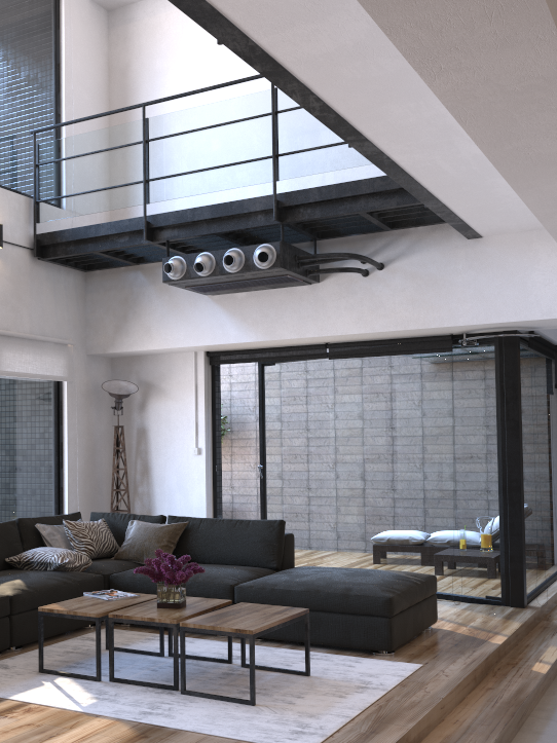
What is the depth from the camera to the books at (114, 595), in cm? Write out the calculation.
Edges: (87, 597), (134, 593)
True size across the line of sight ≈ 27.2 cm
Size in pixels = √((134 − 87)² + (597 − 593)²) = 47 px
Focal length ≈ 910 px
Distance = focal length × true size / size in pixels = 910 × 27.2 / 47 = 526.6 cm
